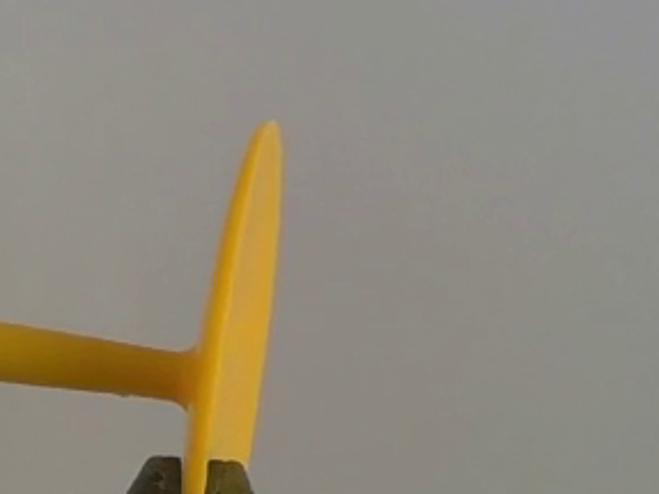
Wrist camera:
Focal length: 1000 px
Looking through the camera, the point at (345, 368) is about 12 in away.
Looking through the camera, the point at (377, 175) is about 12 in away.
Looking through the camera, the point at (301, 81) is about 13 in away.
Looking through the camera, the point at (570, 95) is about 12 in away.
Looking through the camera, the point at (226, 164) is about 13 in away.
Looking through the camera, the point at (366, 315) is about 12 in away.
